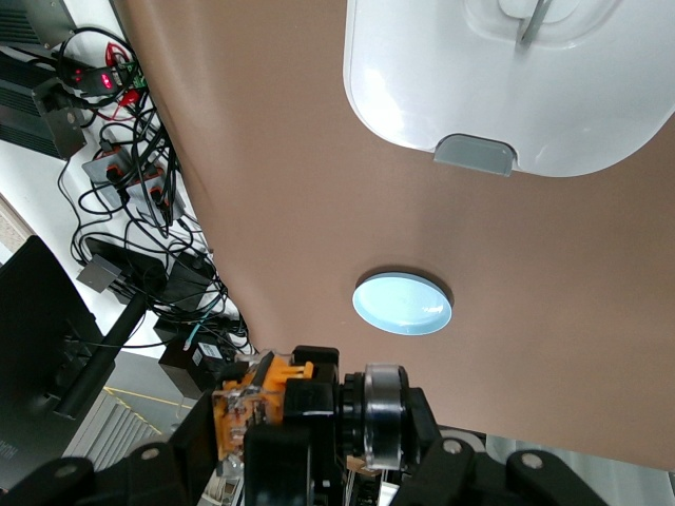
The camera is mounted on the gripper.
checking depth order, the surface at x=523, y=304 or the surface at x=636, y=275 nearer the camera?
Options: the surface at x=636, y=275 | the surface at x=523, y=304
the surface at x=636, y=275
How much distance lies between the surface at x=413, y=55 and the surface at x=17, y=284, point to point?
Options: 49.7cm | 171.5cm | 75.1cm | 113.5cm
75.1cm
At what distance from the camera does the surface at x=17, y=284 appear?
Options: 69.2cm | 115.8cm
69.2cm
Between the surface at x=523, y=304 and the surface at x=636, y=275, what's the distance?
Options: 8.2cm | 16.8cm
16.8cm
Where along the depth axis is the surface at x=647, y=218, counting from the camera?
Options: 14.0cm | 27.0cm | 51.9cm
51.9cm
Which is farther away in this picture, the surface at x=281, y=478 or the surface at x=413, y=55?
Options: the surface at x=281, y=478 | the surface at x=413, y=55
the surface at x=413, y=55
